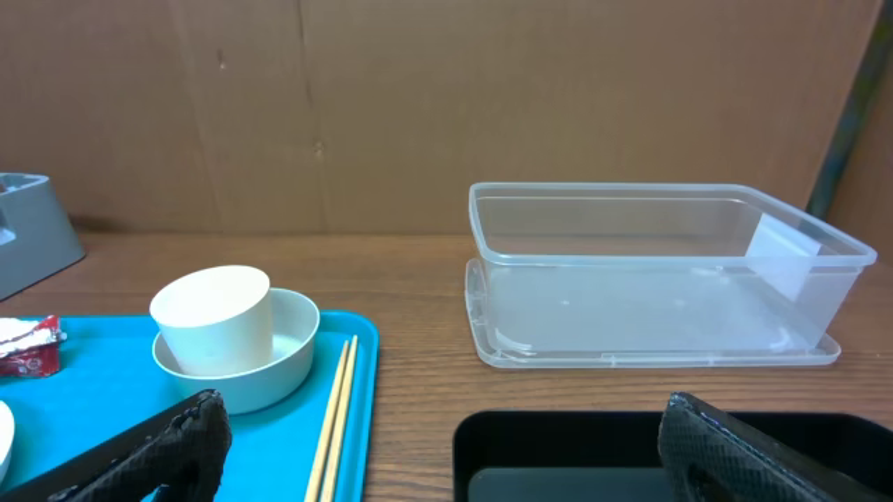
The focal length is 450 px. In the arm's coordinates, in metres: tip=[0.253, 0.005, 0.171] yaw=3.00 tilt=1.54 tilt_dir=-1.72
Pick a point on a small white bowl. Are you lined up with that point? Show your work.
Small white bowl: pixel (256, 388)
Spot straight below the gripper: below the picture
Offset right in the picture ≈ -0.133 m
Offset up in the picture ≈ 0.174 m
Picture right, in the arm's axes = (cos(yaw), sin(yaw)) = (cos(3.00), sin(3.00)) = (-0.990, 0.141)
Picture up, in the arm's axes = (-sin(yaw), cos(yaw)) = (-0.141, -0.990)
Move = offset right × picture right + offset up × picture up = -0.133 × (-0.990, 0.141) + 0.174 × (-0.141, -0.990) = (0.107, -0.191) m
Goal = tip + move = (0.253, 0.005) + (0.107, -0.191) = (0.360, -0.186) m
Length of the move = √(0.107² + (-0.191)²) = 0.219 m
Lined up (within 0.02 m)? 0.219 ≥ 0.02, so no
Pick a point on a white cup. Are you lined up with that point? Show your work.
White cup: pixel (209, 308)
Spot straight below the gripper: below the picture
Offset right in the picture ≈ -0.162 m
Offset up in the picture ≈ 0.192 m
Picture right, in the arm's axes = (cos(yaw), sin(yaw)) = (cos(3.00), sin(3.00)) = (-0.990, 0.141)
Picture up, in the arm's axes = (-sin(yaw), cos(yaw)) = (-0.141, -0.990)
Move = offset right × picture right + offset up × picture up = -0.162 × (-0.990, 0.141) + 0.192 × (-0.141, -0.990) = (0.133, -0.213) m
Goal = tip + move = (0.253, 0.005) + (0.133, -0.213) = (0.386, -0.208) m
Length of the move = √(0.133² + (-0.213)²) = 0.251 m
Lined up (within 0.02 m)? 0.251 ≥ 0.02, so no
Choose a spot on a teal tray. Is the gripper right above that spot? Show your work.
Teal tray: pixel (76, 406)
Spot straight below the gripper: below the picture
Offset right in the picture ≈ -0.277 m
Offset up in the picture ≈ 0.181 m
Picture right, in the arm's axes = (cos(yaw), sin(yaw)) = (cos(3.00), sin(3.00)) = (-0.990, 0.141)
Picture up, in the arm's axes = (-sin(yaw), cos(yaw)) = (-0.141, -0.990)
Move = offset right × picture right + offset up × picture up = -0.277 × (-0.990, 0.141) + 0.181 × (-0.141, -0.990) = (0.249, -0.218) m
Goal = tip + move = (0.253, 0.005) + (0.249, -0.218) = (0.502, -0.213) m
Length of the move = √(0.249² + (-0.218)²) = 0.331 m
Lined up (within 0.02 m)? 0.331 ≥ 0.02, so no
